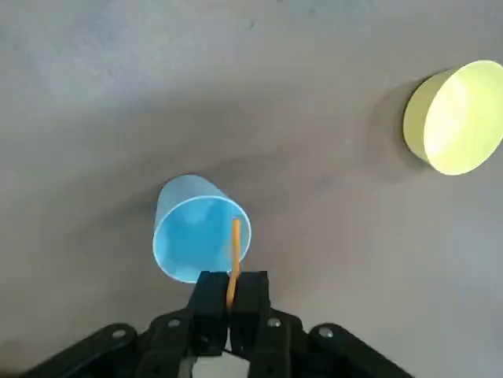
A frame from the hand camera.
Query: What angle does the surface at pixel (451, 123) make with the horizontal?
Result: 10 degrees
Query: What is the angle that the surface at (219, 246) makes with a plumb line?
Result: 7 degrees
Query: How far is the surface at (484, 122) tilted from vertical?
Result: 20 degrees
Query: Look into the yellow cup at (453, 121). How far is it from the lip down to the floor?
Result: 0.041 m
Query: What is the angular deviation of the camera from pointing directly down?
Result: 26 degrees
